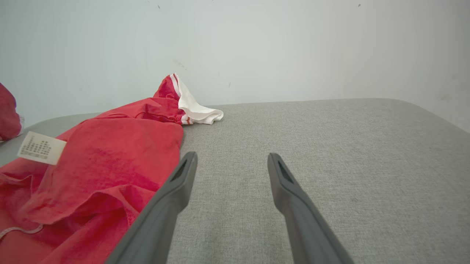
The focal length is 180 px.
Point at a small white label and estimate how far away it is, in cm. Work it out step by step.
Pixel: (41, 147)
Endpoints: (38, 161), (45, 135)
Size in pixels = √((45 - 38)² + (161 - 135)²) = 27 px
True size ≈ 2.5 cm
Distance = focal length · true size / size in pixels = 180 · 2.5 / 27 = 16.7 cm
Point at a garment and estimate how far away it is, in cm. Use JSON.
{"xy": [87, 207], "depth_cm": 14.7}
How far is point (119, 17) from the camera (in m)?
0.528
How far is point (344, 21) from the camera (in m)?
0.483
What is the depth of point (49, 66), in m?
0.628
